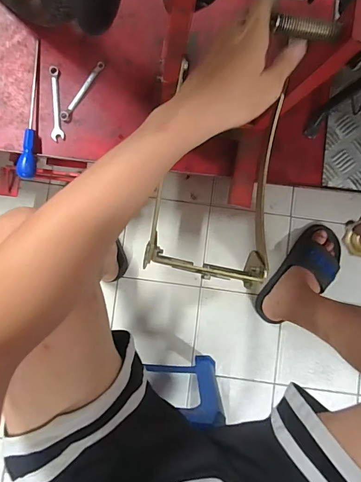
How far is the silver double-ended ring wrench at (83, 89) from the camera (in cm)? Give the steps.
Opposite edges: (101, 61), (62, 122)
Real span across the line of sight ≈ 14.4 cm
Span in the image = √((101 − 62)² + (122 − 61)²) = 72 px
Focal length ≈ 350 px
Depth = focal length × real span / span in the image = 350 × 14.4 / 72 = 70.0 cm
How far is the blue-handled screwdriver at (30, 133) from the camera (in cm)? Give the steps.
Opposite edges: (36, 40), (32, 179)
Real span across the line of sight ≈ 27.2 cm
Span in the image = √((36 − 32)² + (179 − 40)²) = 139 px
Depth = focal length × real span / span in the image = 350 × 27.2 / 139 = 68.5 cm
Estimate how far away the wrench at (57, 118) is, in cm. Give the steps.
Opposite edges: (52, 66), (58, 141)
Real span across the line of sight ≈ 15.0 cm
Span in the image = √((58 − 52)² + (141 − 66)²) = 75 px
Depth = focal length × real span / span in the image = 350 × 15.0 / 75 = 70.0 cm
